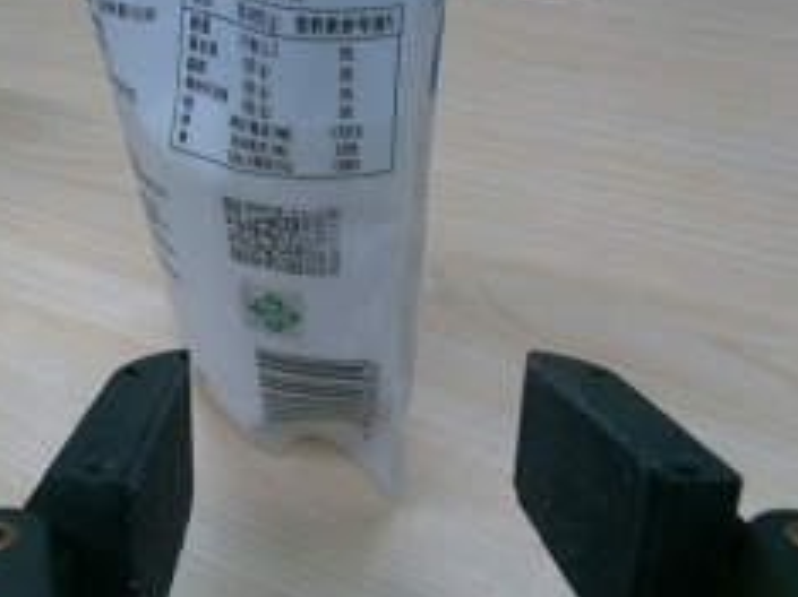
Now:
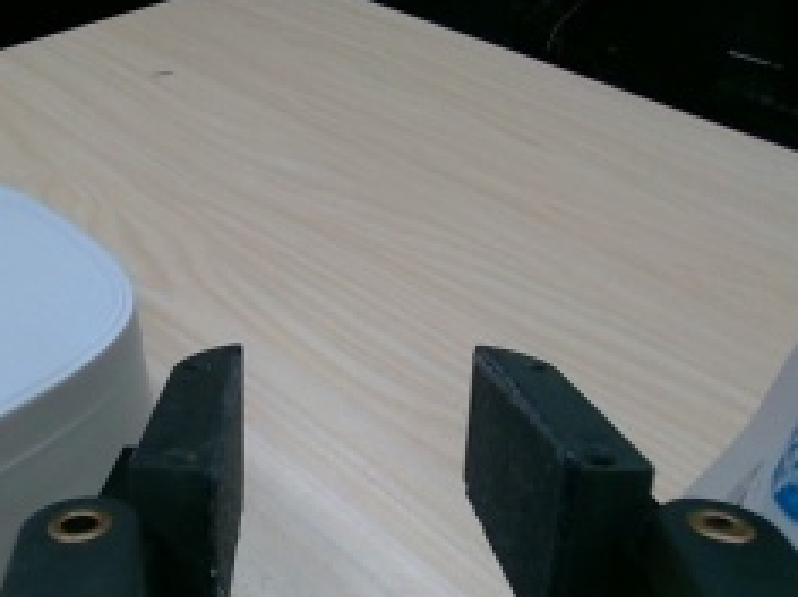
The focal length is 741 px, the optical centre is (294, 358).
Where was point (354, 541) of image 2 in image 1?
[10, 265]
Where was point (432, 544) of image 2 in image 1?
[88, 249]
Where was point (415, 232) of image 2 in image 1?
[74, 35]
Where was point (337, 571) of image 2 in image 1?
out of view
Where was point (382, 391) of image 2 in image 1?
[39, 155]
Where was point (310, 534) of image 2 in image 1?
out of view
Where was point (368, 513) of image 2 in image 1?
[24, 243]
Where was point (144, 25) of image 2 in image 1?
out of view
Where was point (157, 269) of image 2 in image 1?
out of view
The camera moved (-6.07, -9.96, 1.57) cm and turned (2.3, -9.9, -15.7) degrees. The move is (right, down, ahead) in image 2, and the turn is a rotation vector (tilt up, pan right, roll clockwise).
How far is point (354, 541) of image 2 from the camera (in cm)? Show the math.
Same point in image 1: (10, 265)
Lens distortion: small
Without the rotation = (10, 265) rotated by (-2.3, 9.9, 15.7) degrees = (178, 246)
Parallax in y = 246 - 541 = -295 px
Pixels from centre = 246 - 358 = -112 px
Depth = (focal length · move down - pixels from centre · move ahead) / parallax = (741 · (-9.96) - (-112) · 1.57) / (-295) = (-7380.36 - (-175.84)) / (-295) = -7204.52 / (-295) = 24.4 cm
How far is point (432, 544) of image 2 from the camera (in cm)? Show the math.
Same point in image 1: (88, 249)
Lens distortion: small
Without the rotation = (88, 249) rotated by (-2.3, 9.9, 15.7) degrees = (252, 249)
Parallax in y = 249 - 544 = -295 px
Pixels from centre = 249 - 358 = -109 px
Depth = (focal length · move down - pixels from centre · move ahead) / parallax = (741 · (-9.96) - (-109) · 1.57) / (-295) = (-7380.36 - (-171.13)) / (-295) = -7209.23 / (-295) = 24.4 cm
